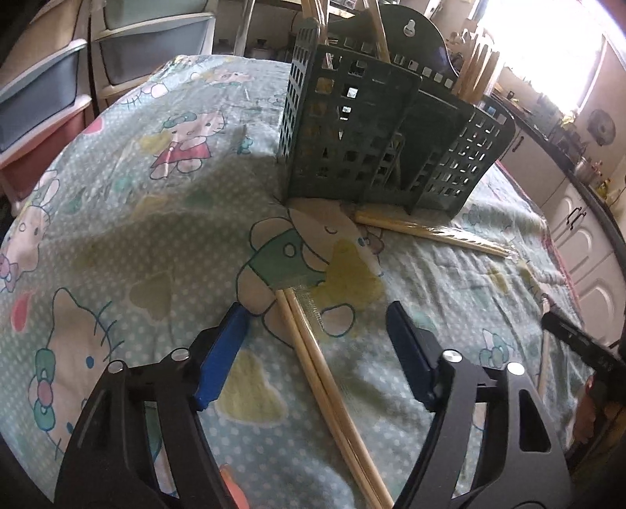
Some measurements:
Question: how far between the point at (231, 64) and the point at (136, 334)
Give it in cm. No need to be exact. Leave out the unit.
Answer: 51

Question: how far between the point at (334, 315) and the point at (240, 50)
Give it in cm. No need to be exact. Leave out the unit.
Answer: 71

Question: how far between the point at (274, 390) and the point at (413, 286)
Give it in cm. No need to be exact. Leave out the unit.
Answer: 11

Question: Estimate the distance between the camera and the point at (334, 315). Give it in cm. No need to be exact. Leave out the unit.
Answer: 12

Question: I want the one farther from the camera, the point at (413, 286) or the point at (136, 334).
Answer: point at (413, 286)

